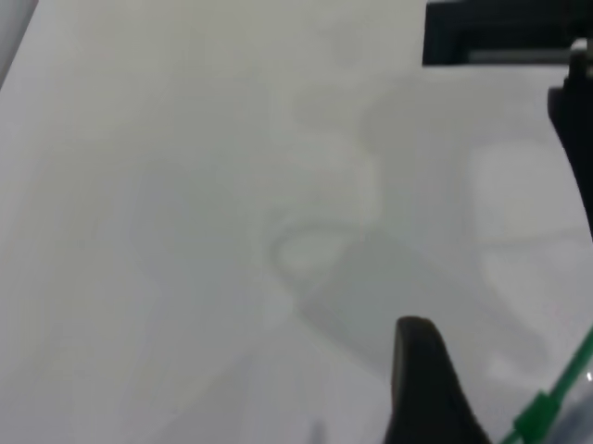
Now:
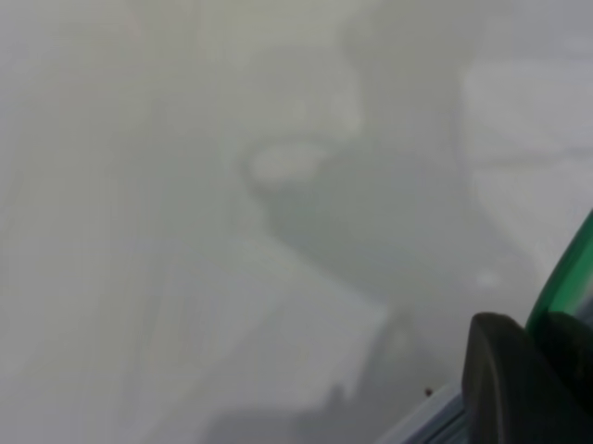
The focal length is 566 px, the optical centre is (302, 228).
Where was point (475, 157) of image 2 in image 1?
[463, 214]
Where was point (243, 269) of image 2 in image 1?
[258, 312]
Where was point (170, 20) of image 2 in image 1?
[200, 97]
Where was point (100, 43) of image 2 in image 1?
[140, 117]
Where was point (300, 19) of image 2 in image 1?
[311, 95]
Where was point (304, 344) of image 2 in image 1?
[310, 379]
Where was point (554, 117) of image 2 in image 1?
[535, 179]
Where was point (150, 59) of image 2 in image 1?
[182, 131]
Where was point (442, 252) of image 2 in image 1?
[433, 297]
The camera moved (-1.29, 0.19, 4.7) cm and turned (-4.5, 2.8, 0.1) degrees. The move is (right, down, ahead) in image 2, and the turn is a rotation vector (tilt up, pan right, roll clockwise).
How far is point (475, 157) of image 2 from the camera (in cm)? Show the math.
Same point in image 1: (463, 214)
Lens distortion: small
Corrected for the turn = (463, 214) rotated by (4.5, -2.8, -0.1) degrees = (434, 170)
Parallax in x = 434 - 475 = -41 px
Pixels from centre = 434 - 302 = 132 px
Depth = (focal length * move right - pixels from centre * move ahead) / parallax = (566 * (-1.29) - 132 * 4.7) / (-41) = (-730.14 - 620.4) / (-41) = -1350.54 / (-41) = 32.9 cm
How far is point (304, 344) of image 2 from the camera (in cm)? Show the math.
Same point in image 1: (310, 379)
Lens distortion: small
Corrected for the turn = (310, 379) rotated by (4.5, -2.8, -0.1) degrees = (283, 332)
Parallax in x = 283 - 304 = -21 px
Pixels from centre = 283 - 302 = -19 px
Depth = (focal length * move right - pixels from centre * move ahead) / parallax = (566 * (-1.29) - (-19) * 4.7) / (-21) = (-730.14 - (-89.3)) / (-21) = -640.84 / (-21) = 30.5 cm
